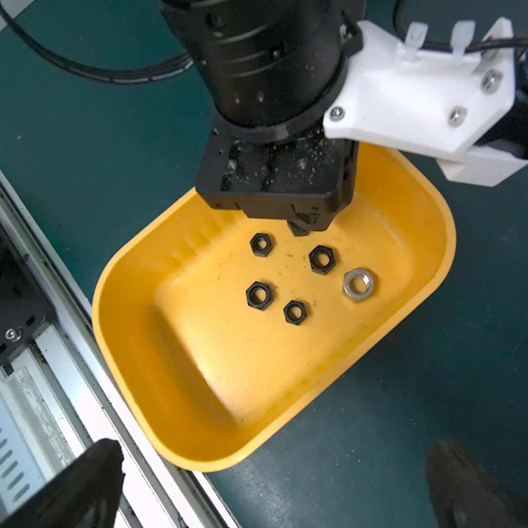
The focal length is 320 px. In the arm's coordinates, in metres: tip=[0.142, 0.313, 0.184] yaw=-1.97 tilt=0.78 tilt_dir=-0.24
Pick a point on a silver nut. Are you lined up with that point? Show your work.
Silver nut: at (361, 275)
Where the gripper would land if lowered vertically: (291, 422)
Offset right in the image ≈ 0.057 m
Offset up in the image ≈ 0.104 m
Image right, in the arm's axes = (cos(yaw), sin(yaw)) = (cos(-1.97), sin(-1.97)) = (-0.389, -0.921)
Image up, in the arm's axes = (-sin(yaw), cos(yaw)) = (0.921, -0.389)
Move = offset right * image right + offset up * image up = 0.057 * (-0.389, -0.921) + 0.104 * (0.921, -0.389) = (0.074, -0.093) m
Target = tip + move = (0.142, 0.313) + (0.074, -0.093) = (0.216, 0.220) m
Length of the move = sqrt(0.074^2 + (-0.093)^2) = 0.119 m
Lined up (within 0.02 m)? 0.119 >= 0.02, so no
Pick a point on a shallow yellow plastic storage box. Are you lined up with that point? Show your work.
Shallow yellow plastic storage box: at (216, 370)
Where the gripper would land if lowered vertically: (291, 422)
Offset right in the image ≈ -0.067 m
Offset up in the image ≈ 0.031 m
Image right, in the arm's axes = (cos(yaw), sin(yaw)) = (cos(-1.97), sin(-1.97)) = (-0.389, -0.921)
Image up, in the arm's axes = (-sin(yaw), cos(yaw)) = (0.921, -0.389)
Move = offset right * image right + offset up * image up = -0.067 * (-0.389, -0.921) + 0.031 * (0.921, -0.389) = (0.055, 0.050) m
Target = tip + move = (0.142, 0.313) + (0.055, 0.050) = (0.197, 0.363) m
Length of the move = sqrt(0.055^2 + 0.050^2) = 0.074 m
Lined up (within 0.02 m)? 0.074 >= 0.02, so no
